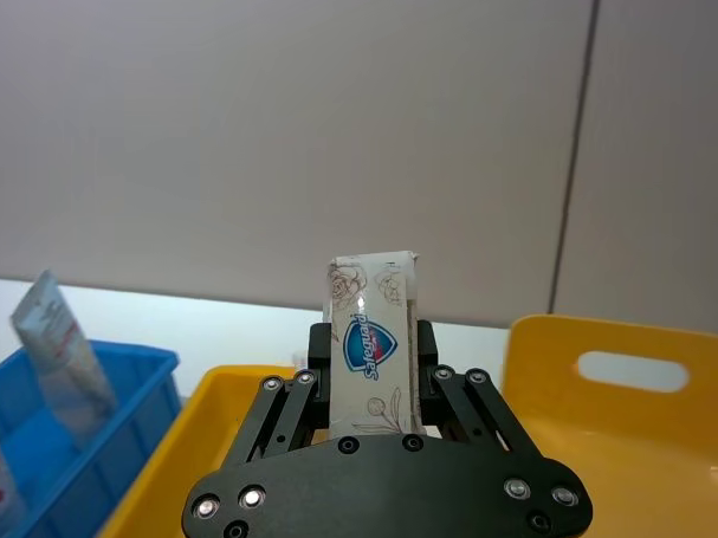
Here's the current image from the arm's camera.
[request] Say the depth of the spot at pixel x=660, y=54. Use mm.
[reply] Estimated at 394 mm.
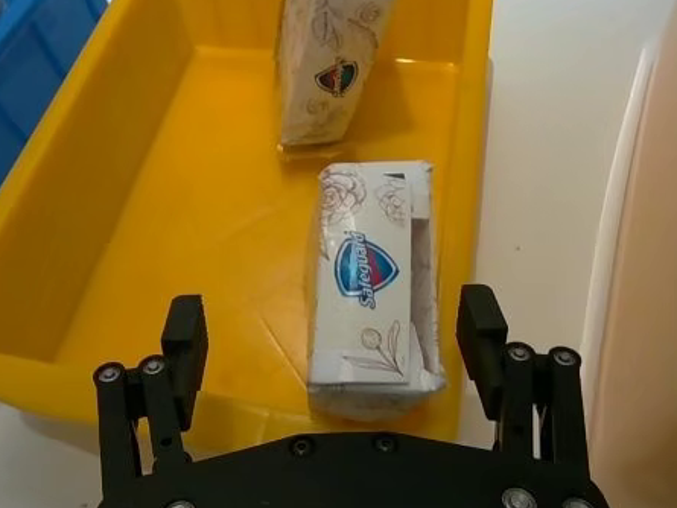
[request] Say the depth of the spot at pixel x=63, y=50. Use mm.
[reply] Estimated at 322 mm.
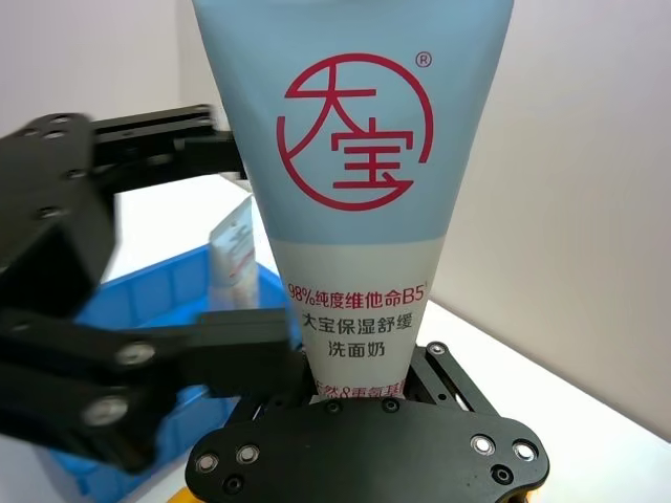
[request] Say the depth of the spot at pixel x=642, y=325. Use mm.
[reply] Estimated at 399 mm.
